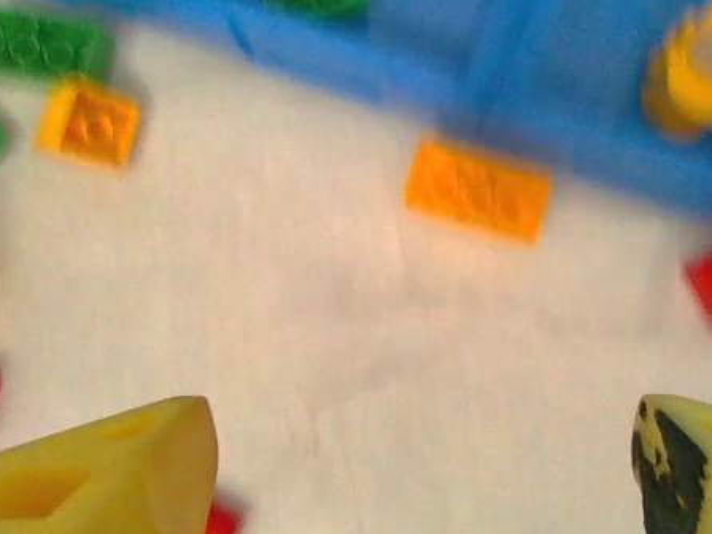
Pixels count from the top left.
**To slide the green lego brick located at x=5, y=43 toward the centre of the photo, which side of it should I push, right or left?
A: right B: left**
B

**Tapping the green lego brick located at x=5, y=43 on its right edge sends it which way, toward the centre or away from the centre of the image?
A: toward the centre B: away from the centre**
B

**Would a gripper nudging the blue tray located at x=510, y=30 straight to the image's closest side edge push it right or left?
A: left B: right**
B

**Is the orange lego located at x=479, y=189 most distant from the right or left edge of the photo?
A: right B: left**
B

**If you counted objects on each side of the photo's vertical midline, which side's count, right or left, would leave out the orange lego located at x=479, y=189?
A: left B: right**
A

